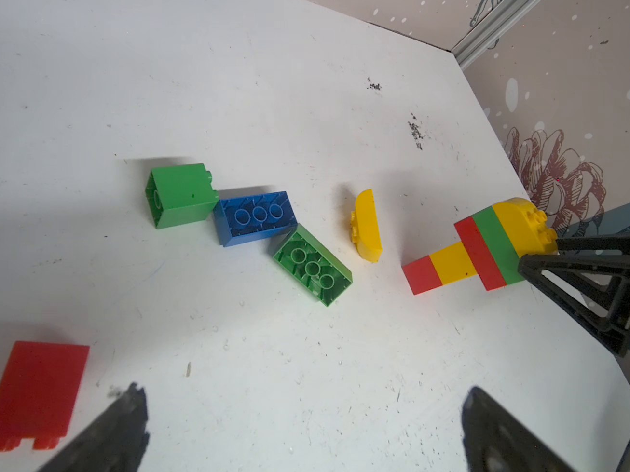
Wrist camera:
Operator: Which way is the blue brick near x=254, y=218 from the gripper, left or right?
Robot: I'd say left.
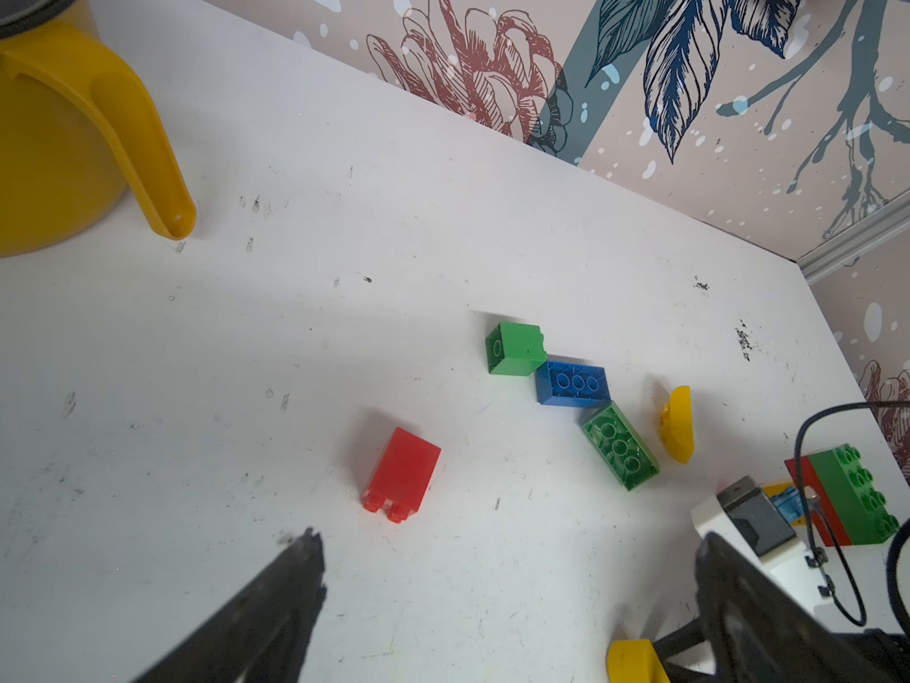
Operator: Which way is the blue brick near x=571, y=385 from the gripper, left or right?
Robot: I'd say right.
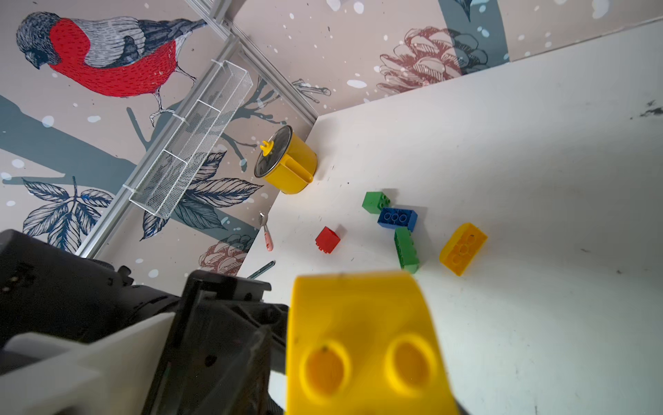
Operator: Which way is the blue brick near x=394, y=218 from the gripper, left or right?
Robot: I'd say right.
